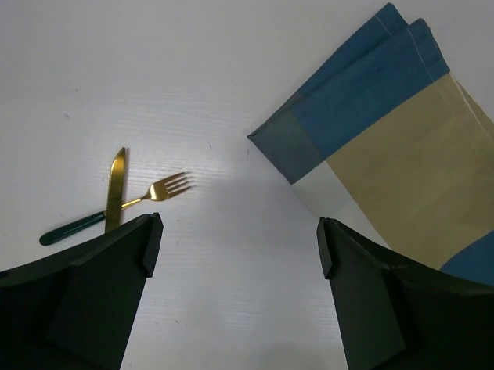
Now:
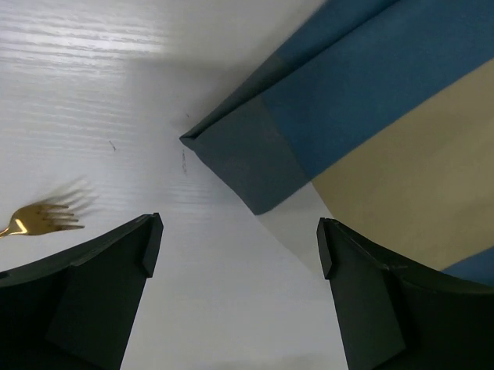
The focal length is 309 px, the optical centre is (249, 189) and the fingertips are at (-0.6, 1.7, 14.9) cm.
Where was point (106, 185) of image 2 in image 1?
[203, 169]
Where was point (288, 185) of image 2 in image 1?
[310, 162]
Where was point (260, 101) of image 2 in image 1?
[290, 113]
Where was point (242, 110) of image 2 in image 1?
[280, 118]
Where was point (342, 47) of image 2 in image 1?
[333, 83]
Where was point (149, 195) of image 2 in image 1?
[227, 175]
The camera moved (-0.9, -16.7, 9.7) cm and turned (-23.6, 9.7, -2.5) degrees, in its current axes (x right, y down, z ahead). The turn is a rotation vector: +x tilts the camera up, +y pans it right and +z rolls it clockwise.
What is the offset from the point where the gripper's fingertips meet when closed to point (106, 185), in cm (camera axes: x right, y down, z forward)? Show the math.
Same point in image 1: (203, 169)
Lens distortion: small
With the camera's turn undone = (203, 169) rotated by (23.6, -9.7, 2.5) degrees = (141, 21)
Disparity in y = 21 - 185 = -164 px
Pixels from centre = 21 - 189 = -168 px
Depth = (focal length * move down - pixels from centre * move ahead) / disparity = (309 * (-16.7) - (-168) * 9.7) / (-164) = (-5160.3 - (-1629.6)) / (-164) = -3530.7 / (-164) = 21.5 cm
Right of the camera ≈ -10.1 cm
Down from the camera ≈ -0.3 cm
Offset = (right, down, depth) - fingertips = (-10.1, -0.3, 21.5) - (-0.6, 1.7, 14.9) = (-9.5, -2.0, 6.6) cm
Is that point where the fingertips would close? no
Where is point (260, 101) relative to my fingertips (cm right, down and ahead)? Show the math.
Same point in image 1: (290, 113)
Lens distortion: small
With the camera's turn undone = (290, 113) rotated by (23.6, -9.7, 2.5) degrees = (247, -45)
Disparity in y = -45 - 101 = -146 px
Pixels from centre = -45 - 189 = -234 px
Depth = (focal length * move down - pixels from centre * move ahead) / disparity = (309 * (-16.7) - (-234) * 9.7) / (-146) = (-5160.3 - (-2269.8)) / (-146) = -2890.5 / (-146) = 19.8 cm
Right of the camera = (x - centre x) * depth / focal length = (260 - 249) * 19.8 / 309 = 0.7 cm
Down from the camera = (y - centre y) * depth / focal length = (101 - 189) * 19.8 / 309 = -5.6 cm
Offset = (right, down, depth) - fingertips = (0.7, -5.6, 19.8) - (-0.6, 1.7, 14.9) = (1.3, -7.3, 4.9) cm
Is that point where the fingertips would close? no
